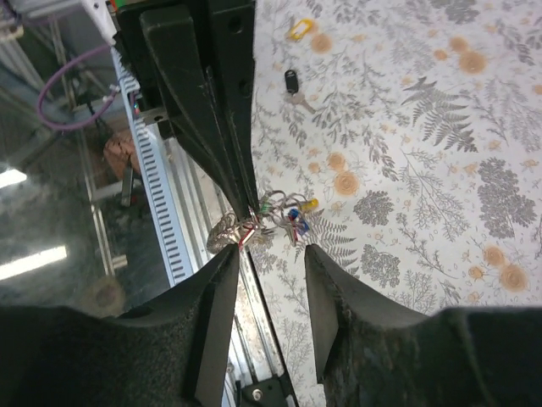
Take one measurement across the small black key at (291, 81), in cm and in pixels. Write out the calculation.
Real span ≈ 4.5 cm
Edges: (291, 69), (291, 94)
Span in the image = 94 - 69 = 25 px
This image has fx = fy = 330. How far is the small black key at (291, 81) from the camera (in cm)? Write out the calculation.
Depth = focal length * real span / span in the image = 330 * 4.5 / 25 = 59.4 cm
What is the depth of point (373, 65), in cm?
57.8
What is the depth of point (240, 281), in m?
0.52
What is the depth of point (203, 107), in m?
0.18
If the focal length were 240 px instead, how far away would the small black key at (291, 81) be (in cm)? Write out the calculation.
Depth = focal length * real span / span in the image = 240 * 4.5 / 25 = 43.2 cm
